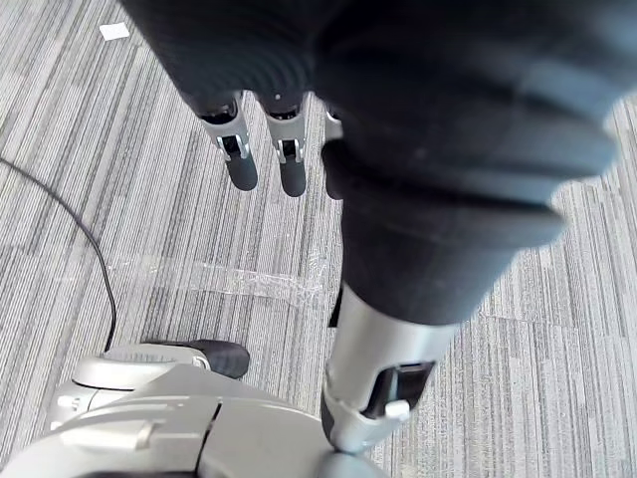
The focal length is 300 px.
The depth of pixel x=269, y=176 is 0.64 meters.
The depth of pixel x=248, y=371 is 0.55 meters.
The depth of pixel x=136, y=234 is 0.55 meters.
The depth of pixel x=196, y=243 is 0.57 meters.
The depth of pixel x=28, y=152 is 0.53 meters.
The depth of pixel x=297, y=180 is 0.20 meters.
